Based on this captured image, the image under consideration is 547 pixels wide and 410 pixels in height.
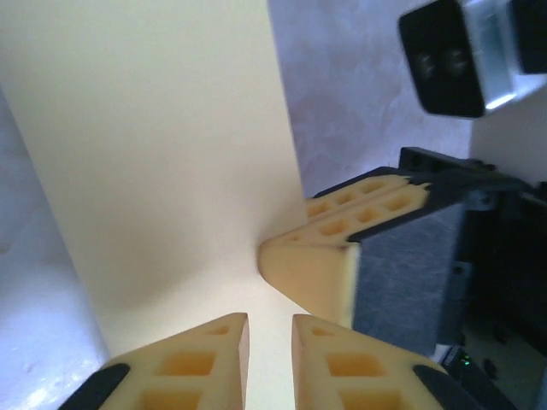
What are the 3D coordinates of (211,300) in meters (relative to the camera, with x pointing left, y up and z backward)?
(0.021, -0.034, -0.125)

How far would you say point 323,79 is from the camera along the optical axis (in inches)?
8.23

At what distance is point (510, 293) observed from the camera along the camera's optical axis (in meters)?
0.110

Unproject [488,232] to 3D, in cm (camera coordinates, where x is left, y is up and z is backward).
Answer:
(-7.6, -0.9, -11.4)

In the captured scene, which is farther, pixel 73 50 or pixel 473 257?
pixel 473 257

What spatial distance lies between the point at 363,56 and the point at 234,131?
166 millimetres

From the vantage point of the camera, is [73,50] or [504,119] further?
[504,119]

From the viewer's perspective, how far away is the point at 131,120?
4.15 inches

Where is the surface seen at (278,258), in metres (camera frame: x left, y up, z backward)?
(-0.004, -0.018, -0.121)

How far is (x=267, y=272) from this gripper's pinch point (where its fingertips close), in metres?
0.034

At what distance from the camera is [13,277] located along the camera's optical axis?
10.7cm

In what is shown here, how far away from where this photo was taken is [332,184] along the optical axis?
21.9 cm

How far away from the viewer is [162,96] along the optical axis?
107mm

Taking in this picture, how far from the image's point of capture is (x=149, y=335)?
0.121m

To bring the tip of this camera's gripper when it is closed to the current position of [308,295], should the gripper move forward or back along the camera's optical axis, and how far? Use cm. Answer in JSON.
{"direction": "forward", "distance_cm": 2.1}

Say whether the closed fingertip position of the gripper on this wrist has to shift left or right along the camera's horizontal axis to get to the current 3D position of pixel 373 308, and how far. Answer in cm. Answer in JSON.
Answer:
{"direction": "right", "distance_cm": 3.3}

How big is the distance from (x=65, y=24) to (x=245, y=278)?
100 mm

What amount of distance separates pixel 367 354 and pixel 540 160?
98 millimetres

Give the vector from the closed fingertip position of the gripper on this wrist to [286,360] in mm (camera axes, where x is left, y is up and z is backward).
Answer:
(-7, -31, -49)

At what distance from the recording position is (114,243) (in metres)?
0.113

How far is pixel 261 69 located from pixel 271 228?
0.058 metres

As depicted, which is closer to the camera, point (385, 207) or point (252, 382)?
point (385, 207)

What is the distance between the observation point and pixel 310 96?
0.201 metres

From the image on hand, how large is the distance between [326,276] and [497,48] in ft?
0.283
